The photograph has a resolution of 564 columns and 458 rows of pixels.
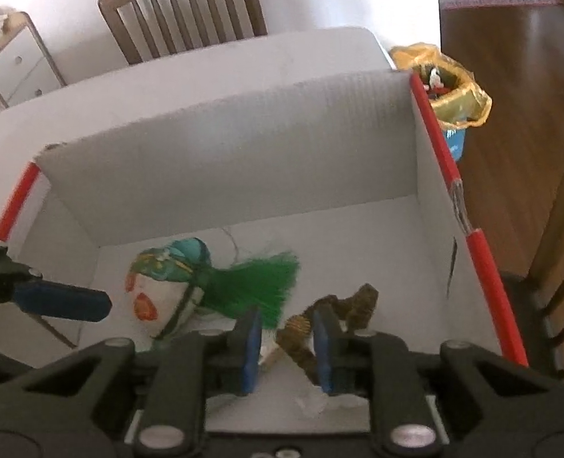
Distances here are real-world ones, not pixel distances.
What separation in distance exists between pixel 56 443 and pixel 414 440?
0.173 ft

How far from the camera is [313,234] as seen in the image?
1.016 feet

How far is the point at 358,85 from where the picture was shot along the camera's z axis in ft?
0.788

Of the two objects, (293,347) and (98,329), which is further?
(98,329)

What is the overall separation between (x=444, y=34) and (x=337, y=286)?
2.031 meters

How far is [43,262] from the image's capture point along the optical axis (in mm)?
274

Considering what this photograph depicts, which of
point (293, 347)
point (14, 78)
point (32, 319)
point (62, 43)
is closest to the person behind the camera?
point (293, 347)

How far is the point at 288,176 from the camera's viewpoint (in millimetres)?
297

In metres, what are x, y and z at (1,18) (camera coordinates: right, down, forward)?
(-0.926, -0.681, 1.045)

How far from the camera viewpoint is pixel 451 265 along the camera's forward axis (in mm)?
205

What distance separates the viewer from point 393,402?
2.66 inches

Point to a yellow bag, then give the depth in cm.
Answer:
(452, 93), 107.8 cm

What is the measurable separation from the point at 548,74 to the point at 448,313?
1.831 meters

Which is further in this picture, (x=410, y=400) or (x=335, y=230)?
(x=335, y=230)

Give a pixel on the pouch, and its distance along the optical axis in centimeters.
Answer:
(161, 289), 25.6 centimeters

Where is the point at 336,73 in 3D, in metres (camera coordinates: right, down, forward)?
(0.059, -0.171, 0.445)

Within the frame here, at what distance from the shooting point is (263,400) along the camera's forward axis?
0.240 m

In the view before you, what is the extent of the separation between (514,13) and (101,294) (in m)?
2.510

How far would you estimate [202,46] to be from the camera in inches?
46.54

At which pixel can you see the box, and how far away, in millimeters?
[240, 144], 277 millimeters
